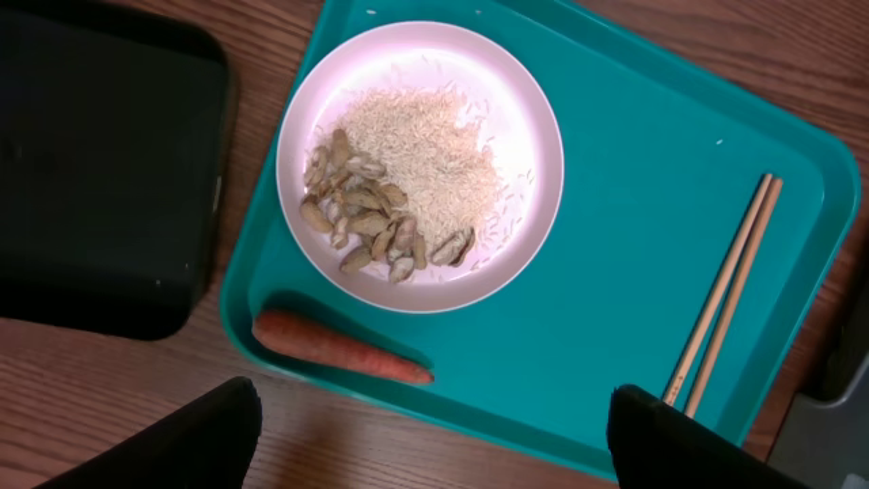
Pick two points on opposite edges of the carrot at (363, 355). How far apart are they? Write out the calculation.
Actual size ≈ 12.6 cm
Edge pixels: (254, 324), (432, 375)
Size in pixels = √((432 − 254)² + (375 − 324)²) = 185 px
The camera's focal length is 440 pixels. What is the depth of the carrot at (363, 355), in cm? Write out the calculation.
Distance from the camera = focal length × actual size / size in pixels = 440 × 12.6 / 185 = 30.0 cm
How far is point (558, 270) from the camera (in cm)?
32.7
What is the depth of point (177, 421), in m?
0.071
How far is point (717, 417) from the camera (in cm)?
36.0
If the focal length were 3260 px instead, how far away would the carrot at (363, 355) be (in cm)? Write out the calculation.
Distance from the camera = focal length × actual size / size in pixels = 3260 × 12.6 / 185 = 222.0 cm
